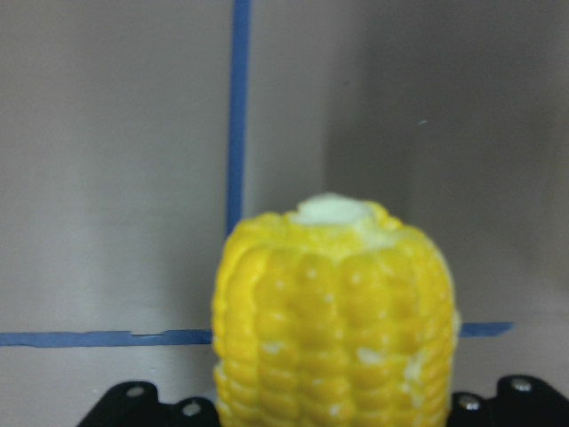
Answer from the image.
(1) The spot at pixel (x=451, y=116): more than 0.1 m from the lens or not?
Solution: yes
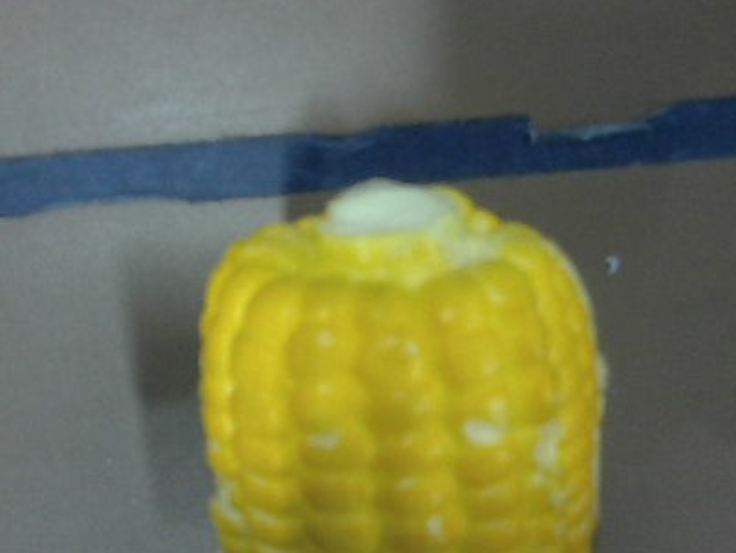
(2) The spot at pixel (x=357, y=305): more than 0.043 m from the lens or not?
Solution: yes
